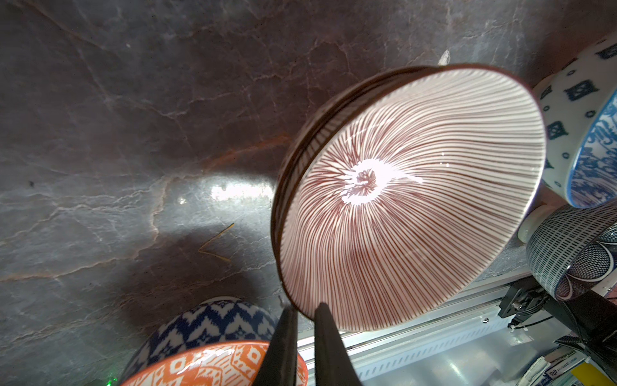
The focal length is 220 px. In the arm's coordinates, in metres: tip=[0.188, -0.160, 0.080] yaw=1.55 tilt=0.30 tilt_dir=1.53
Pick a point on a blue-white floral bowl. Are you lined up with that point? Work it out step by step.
Blue-white floral bowl: at (226, 319)
Where the gripper would land: (305, 311)
Offset right in the image ≈ -0.037 m
Offset up in the image ≈ -0.028 m
Image right, in the arm's axes = (cos(yaw), sin(yaw)) = (cos(1.55), sin(1.55)) = (0.021, 1.000)
Image up, in the arm's axes = (-sin(yaw), cos(yaw)) = (-1.000, 0.021)
Move = offset right * image right + offset up * image up = -0.037 * (0.021, 1.000) + (-0.028) * (-1.000, 0.021) = (0.027, -0.038) m
New position = tip + move = (0.188, -0.160) + (0.027, -0.038) = (0.215, -0.198) m
Distance to move = sqrt(0.027^2 + (-0.038)^2) = 0.047 m
Lined up (within 0.02 m)? 0.047 >= 0.02, so no
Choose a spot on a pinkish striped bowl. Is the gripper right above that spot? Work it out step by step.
Pinkish striped bowl: at (412, 172)
Where the gripper would land: (305, 311)
Offset right in the image ≈ 0.074 m
Offset up in the image ≈ 0.041 m
Image right, in the arm's axes = (cos(yaw), sin(yaw)) = (cos(1.55), sin(1.55)) = (0.021, 1.000)
Image up, in the arm's axes = (-sin(yaw), cos(yaw)) = (-1.000, 0.021)
Move = offset right * image right + offset up * image up = 0.074 * (0.021, 1.000) + 0.041 * (-1.000, 0.021) = (-0.039, 0.075) m
New position = tip + move = (0.188, -0.160) + (-0.039, 0.075) = (0.149, -0.085) m
Distance to move = sqrt((-0.039)^2 + 0.075^2) = 0.085 m
Lined up (within 0.02 m)? 0.085 >= 0.02, so no
